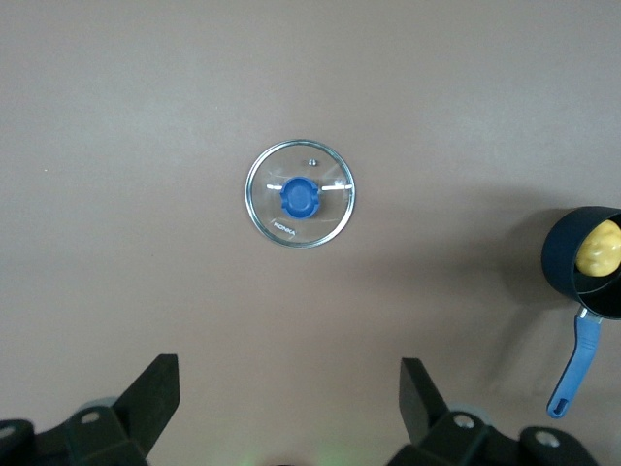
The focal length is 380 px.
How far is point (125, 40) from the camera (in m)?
0.551
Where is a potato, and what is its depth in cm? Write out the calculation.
Location: (599, 248)
Edge pixels: (598, 225), (598, 277)
Span in pixels = 277 - 225 = 52 px
Actual span ≈ 8.1 cm
Depth = focal length · actual span / span in pixels = 380 · 8.1 / 52 = 59.2 cm
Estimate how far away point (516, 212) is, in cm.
61.8
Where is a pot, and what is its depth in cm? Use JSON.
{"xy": [562, 263], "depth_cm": 57.5}
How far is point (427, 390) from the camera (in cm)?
12.3
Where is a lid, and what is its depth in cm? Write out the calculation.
Location: (299, 194)
Edge pixels: (245, 193), (354, 193)
Span in pixels = 354 - 245 = 109 px
Actual span ≈ 17.3 cm
Depth = focal length · actual span / span in pixels = 380 · 17.3 / 109 = 60.3 cm
